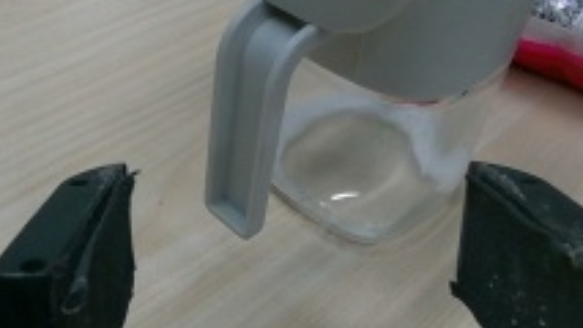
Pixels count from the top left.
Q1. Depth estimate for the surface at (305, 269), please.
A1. 0.221 m.

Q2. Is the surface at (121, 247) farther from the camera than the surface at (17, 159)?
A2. No.

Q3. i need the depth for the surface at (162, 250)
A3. 0.242 m.

